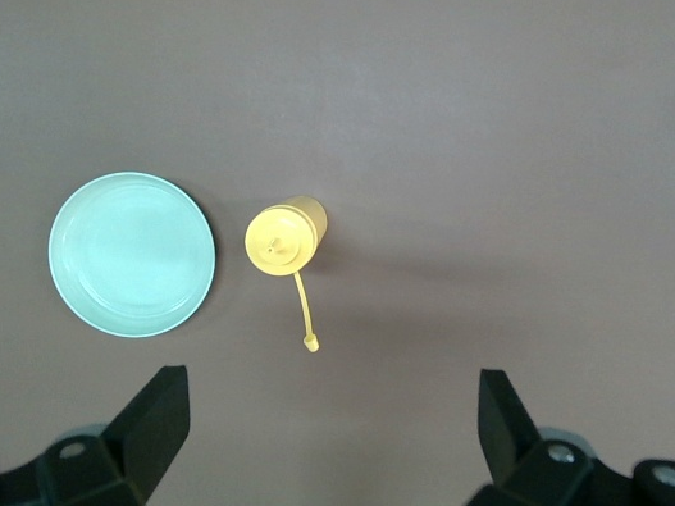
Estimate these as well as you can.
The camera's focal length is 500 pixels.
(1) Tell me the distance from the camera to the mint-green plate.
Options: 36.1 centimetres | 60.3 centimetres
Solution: 60.3 centimetres
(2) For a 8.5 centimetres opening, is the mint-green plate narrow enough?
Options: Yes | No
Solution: No
